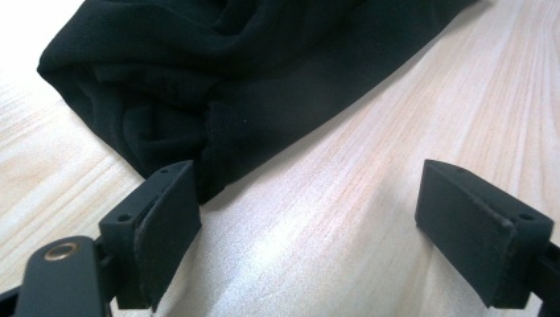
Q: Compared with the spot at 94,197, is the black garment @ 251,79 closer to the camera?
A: no
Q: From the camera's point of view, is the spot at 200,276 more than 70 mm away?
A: yes
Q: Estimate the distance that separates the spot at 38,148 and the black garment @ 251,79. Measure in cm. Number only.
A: 9.6
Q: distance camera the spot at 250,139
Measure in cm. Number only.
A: 10.0
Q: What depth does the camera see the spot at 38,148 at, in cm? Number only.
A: 12.2
